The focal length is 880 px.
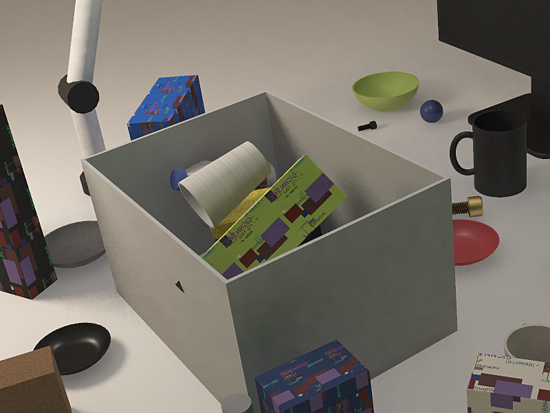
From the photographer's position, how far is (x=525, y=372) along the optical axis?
800 millimetres

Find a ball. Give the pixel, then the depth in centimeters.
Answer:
(431, 111), 162.0 centimeters

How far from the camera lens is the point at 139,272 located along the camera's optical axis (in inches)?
45.22

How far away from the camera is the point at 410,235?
100.6 cm

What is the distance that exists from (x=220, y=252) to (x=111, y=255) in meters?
0.28

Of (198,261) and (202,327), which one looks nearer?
(198,261)

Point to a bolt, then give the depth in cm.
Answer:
(368,126), 165.0 cm

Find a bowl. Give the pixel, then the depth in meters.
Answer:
(77,346), 1.190 meters

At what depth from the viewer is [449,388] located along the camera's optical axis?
1.03 metres

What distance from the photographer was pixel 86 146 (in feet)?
5.05

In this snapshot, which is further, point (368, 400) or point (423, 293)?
point (423, 293)

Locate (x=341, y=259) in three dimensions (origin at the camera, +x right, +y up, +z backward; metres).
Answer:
(0.072, -0.058, -0.960)

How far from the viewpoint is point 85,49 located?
146.5 cm

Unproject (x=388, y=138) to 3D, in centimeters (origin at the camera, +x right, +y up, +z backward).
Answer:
(20.9, 12.4, -161.5)

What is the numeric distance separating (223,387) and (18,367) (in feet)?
0.77

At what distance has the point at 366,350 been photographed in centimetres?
103.4

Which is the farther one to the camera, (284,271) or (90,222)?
(90,222)

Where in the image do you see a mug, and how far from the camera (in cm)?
[496,153], 134.4 cm

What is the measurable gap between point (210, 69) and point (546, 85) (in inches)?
32.61

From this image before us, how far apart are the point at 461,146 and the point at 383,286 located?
606 mm

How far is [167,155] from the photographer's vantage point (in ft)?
4.12
